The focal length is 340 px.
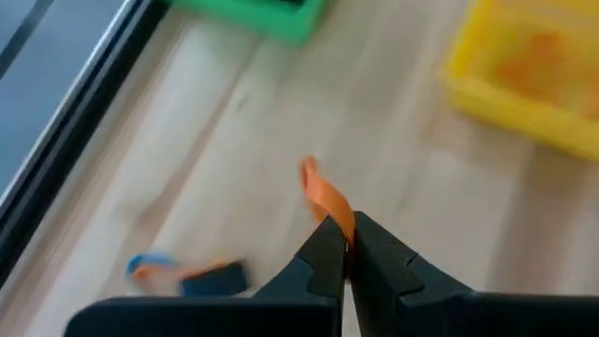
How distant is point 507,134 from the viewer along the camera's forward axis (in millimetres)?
237

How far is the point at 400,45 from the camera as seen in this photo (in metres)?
0.267

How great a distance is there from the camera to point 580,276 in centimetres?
21.0

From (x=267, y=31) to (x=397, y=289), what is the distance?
0.259 metres

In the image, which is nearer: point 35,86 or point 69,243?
point 69,243

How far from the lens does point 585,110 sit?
0.752 ft

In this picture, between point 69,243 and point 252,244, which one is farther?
point 69,243

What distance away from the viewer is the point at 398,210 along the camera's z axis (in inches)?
9.40

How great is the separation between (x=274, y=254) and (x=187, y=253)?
65mm

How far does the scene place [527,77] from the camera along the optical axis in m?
0.240

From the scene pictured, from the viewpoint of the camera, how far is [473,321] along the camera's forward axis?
0.118ft

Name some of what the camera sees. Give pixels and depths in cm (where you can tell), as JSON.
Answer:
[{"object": "green basket", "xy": [253, 5], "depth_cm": 23.6}, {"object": "yellow basket", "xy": [558, 71], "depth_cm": 23.8}, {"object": "orange band", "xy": [328, 200]}]

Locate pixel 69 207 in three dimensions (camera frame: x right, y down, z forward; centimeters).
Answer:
(-18.3, 3.1, 28.0)

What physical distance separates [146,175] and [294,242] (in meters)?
0.130

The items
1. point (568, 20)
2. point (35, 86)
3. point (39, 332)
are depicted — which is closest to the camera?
point (568, 20)

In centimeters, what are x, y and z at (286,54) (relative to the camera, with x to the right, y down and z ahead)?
(-1.1, -9.3, 28.0)

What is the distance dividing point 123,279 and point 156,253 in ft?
0.100

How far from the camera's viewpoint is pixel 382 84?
0.262 meters
